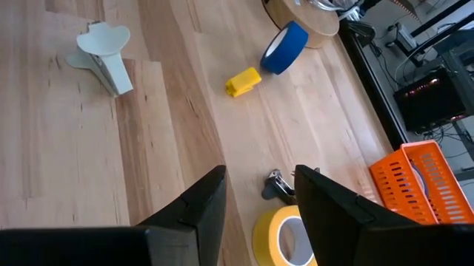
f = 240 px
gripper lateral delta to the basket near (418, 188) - Right 20 centimetres.
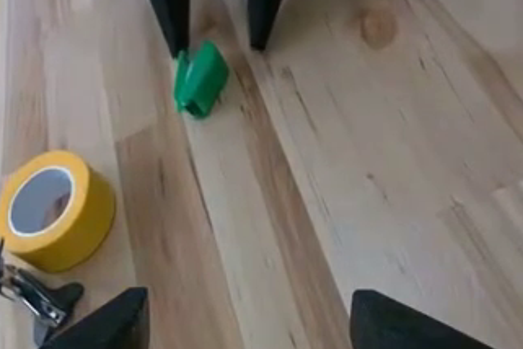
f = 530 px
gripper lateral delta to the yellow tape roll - Left 9 centimetres.
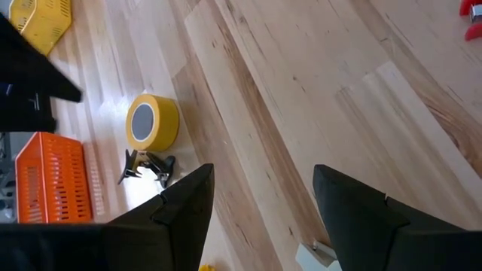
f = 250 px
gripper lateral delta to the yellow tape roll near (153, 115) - Left 10 centimetres.
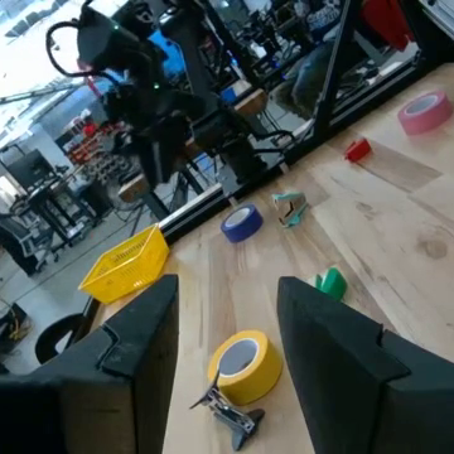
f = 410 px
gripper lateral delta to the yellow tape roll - Right 3 centimetres.
